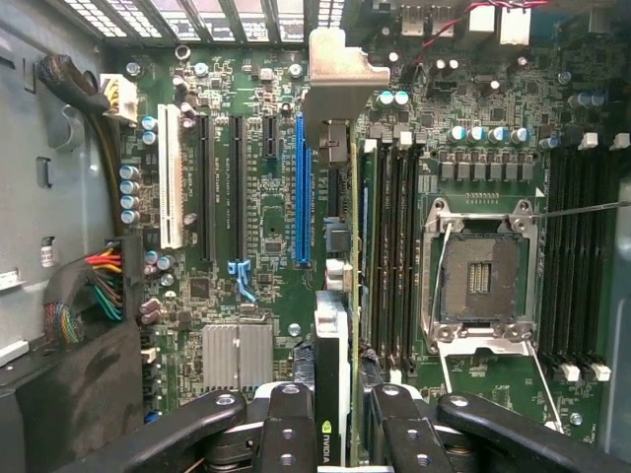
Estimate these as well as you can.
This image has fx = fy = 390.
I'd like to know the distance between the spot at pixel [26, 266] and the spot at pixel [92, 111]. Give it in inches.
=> About 3.2 inches.
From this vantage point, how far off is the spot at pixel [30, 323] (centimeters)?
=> About 17.4 centimeters.
